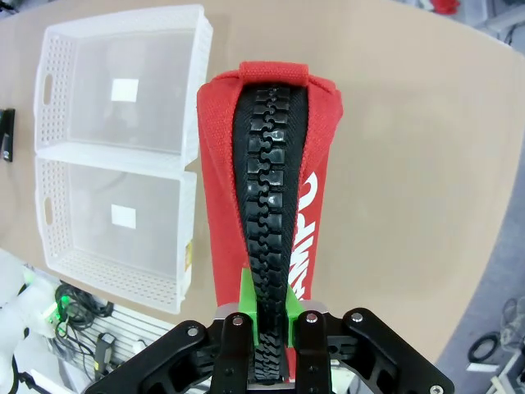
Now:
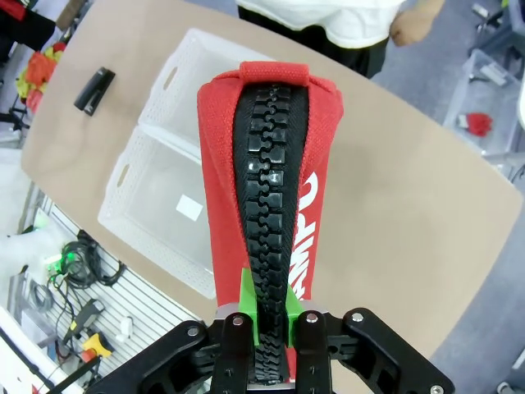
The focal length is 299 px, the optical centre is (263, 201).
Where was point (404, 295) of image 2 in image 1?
[413, 231]
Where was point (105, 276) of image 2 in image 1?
[101, 307]
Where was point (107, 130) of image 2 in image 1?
[28, 169]
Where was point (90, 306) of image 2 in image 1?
[101, 342]
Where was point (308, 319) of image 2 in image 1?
on the gripper
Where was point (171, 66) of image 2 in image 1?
[43, 76]
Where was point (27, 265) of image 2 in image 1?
[27, 327]
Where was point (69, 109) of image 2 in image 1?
out of view
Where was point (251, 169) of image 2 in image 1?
moved
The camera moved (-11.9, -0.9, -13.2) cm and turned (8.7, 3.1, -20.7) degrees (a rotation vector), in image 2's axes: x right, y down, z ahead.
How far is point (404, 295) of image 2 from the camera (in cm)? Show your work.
Match in image 1: (413, 231)
Lens distortion: too large to triangulate
Depth by eye: about 52.9 cm
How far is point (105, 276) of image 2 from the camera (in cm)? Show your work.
Match in image 1: (101, 307)
Lens distortion: too large to triangulate
Depth by eye: about 78.2 cm
